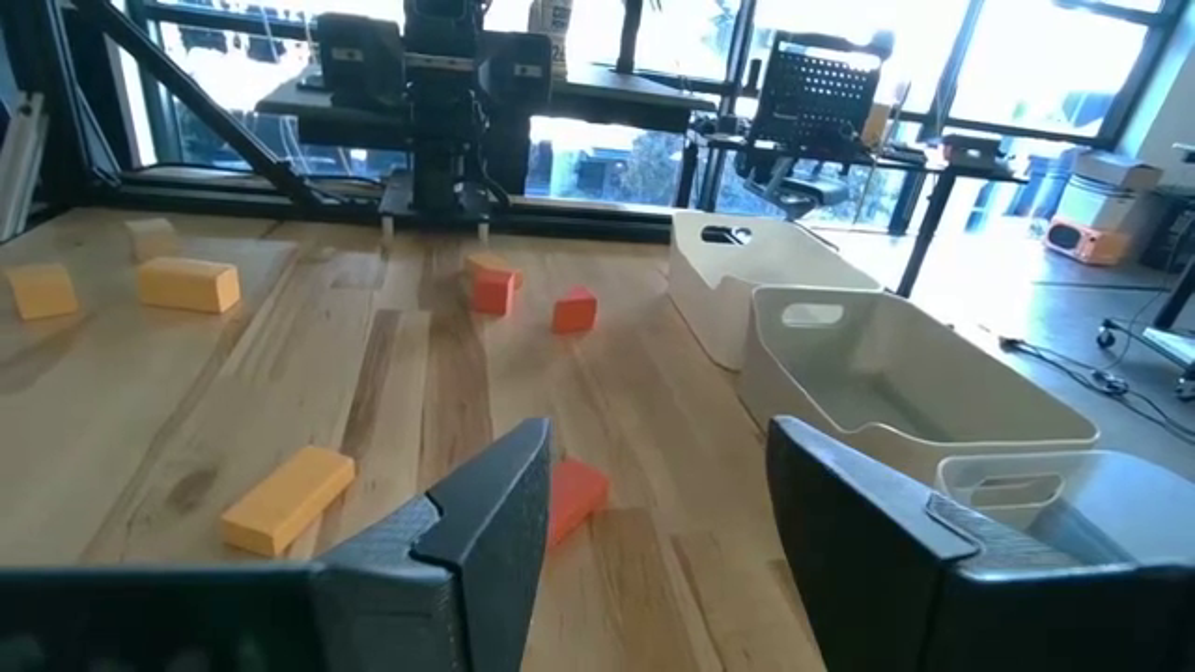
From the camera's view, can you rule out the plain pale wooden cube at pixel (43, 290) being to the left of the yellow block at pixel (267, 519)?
no
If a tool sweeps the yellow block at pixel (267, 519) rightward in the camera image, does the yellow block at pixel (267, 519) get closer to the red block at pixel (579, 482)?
yes
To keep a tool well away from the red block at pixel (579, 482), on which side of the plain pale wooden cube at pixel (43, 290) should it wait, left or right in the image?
left
